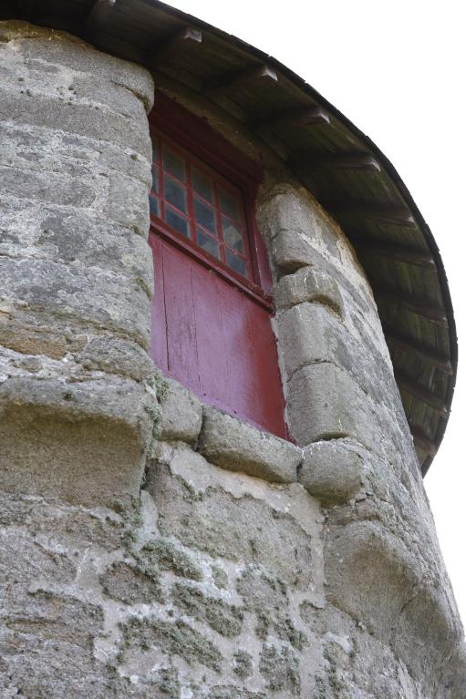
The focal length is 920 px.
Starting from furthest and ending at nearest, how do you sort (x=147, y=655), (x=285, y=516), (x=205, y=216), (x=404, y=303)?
(x=404, y=303), (x=205, y=216), (x=285, y=516), (x=147, y=655)

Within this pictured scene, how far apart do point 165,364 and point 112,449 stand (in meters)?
0.83

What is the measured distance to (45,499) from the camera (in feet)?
9.04

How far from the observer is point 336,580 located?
3248 mm

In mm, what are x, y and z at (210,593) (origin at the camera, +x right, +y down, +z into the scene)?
(-71, 758, 2852)

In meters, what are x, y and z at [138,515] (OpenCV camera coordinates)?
(-0.30, 0.52, 2.86)

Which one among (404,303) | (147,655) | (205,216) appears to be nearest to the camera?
(147,655)

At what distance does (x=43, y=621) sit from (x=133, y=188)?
190cm

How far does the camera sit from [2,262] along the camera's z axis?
3184 millimetres

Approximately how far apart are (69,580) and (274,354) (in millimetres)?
1820

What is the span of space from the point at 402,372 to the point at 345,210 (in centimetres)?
133

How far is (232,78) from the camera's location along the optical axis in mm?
4910

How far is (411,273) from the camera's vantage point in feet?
18.6

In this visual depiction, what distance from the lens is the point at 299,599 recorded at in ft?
10.2

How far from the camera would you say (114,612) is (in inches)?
103

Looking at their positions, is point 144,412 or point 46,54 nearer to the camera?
point 144,412

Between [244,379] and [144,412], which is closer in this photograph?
[144,412]

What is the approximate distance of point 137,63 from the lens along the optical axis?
15.5ft

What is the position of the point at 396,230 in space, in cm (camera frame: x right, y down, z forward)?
(97, -71, 546)

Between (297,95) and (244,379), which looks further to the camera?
(297,95)

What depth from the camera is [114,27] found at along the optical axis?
4.58 meters

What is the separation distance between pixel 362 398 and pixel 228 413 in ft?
2.50

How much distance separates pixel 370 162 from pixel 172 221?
4.31 feet
